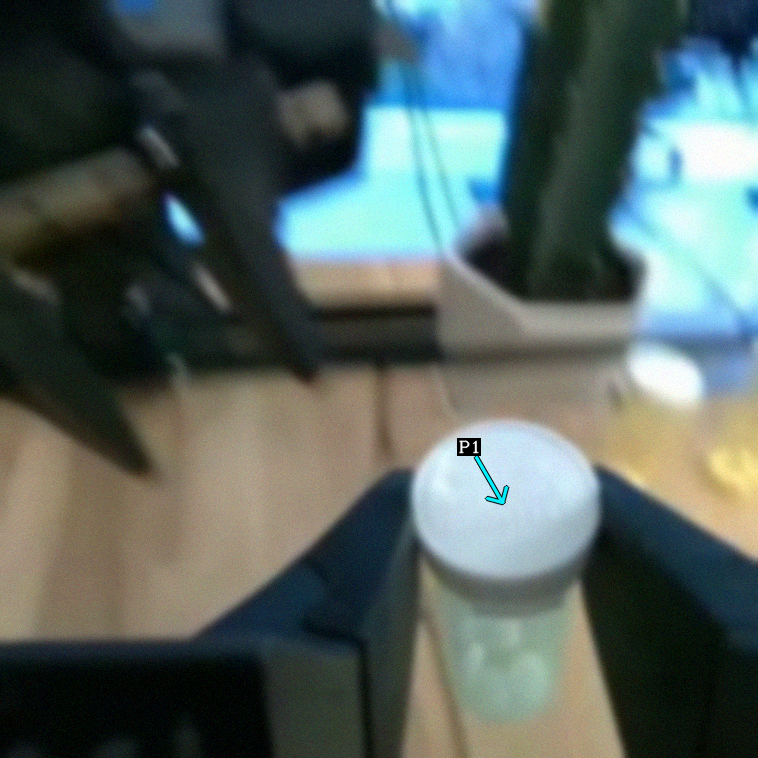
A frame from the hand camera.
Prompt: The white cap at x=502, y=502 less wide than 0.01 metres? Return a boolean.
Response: False

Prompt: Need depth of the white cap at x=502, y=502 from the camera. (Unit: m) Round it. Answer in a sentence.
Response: The z-distance from the camera to the white cap at x=502, y=502 is 0.09 metres.

